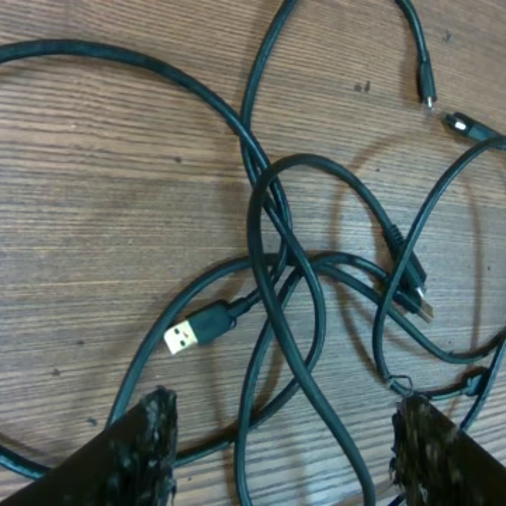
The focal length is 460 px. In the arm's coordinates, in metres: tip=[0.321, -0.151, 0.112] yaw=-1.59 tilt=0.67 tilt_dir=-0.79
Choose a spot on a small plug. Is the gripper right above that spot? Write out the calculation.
Small plug: at (211, 322)
Going straight down, the gripper lands at: (159, 329)
Offset right in the picture ≈ 0.022 m
Offset up in the picture ≈ 0.002 m
Picture right, in the arm's axes = (cos(yaw), sin(yaw)) = (cos(-1.59), sin(-1.59)) = (-0.019, -1.000)
Picture up, in the arm's axes = (-sin(yaw), cos(yaw)) = (1.000, -0.019)
Move = offset right · picture right + offset up · picture up = 0.022 · (-0.019, -1.000) + 0.002 · (1.000, -0.019) = (0.002, -0.022) m
New position = tip + move = (0.321, -0.151) + (0.002, -0.022) = (0.323, -0.173) m
Length of the move = √(0.002² + (-0.022)²) = 0.022 m
Lined up (within 0.02 m)? 0.022 ≥ 0.02, so no
